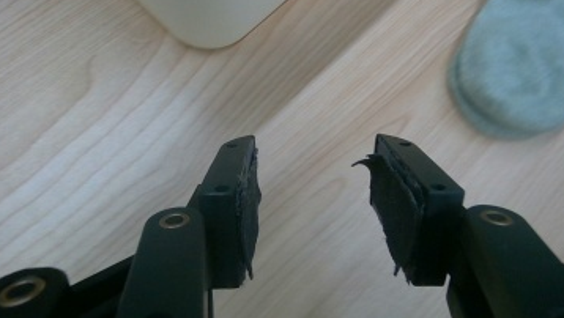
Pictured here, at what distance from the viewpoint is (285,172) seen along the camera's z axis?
0.17 m

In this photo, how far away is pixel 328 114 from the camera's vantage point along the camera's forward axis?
175 millimetres

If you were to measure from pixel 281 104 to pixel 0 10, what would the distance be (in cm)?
14.9

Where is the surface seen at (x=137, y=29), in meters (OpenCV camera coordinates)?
(-0.075, -0.067, 0.179)

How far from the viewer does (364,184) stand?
0.17 m

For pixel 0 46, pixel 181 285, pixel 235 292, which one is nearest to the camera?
pixel 181 285

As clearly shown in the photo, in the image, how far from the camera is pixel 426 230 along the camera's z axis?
7.7 cm

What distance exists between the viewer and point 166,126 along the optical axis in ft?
0.55

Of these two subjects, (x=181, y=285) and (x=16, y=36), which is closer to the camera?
(x=181, y=285)

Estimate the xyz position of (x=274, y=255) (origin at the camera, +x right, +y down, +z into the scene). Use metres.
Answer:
(-0.003, 0.045, 0.156)

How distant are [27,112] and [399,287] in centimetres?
19.5

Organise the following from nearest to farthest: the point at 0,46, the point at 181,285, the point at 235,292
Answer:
the point at 181,285
the point at 235,292
the point at 0,46

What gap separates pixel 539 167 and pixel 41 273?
21.5cm

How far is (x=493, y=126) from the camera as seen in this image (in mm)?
176

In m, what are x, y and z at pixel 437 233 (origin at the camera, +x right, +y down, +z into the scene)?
(0.036, 0.017, 0.077)

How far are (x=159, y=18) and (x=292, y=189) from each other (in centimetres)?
11.0

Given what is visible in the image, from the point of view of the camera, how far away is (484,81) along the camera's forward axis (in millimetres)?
169

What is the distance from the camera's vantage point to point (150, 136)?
0.17m

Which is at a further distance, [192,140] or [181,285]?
[192,140]

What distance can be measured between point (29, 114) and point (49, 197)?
0.140 feet

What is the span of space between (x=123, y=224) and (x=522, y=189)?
0.651 feet

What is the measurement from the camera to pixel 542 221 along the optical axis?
170 mm
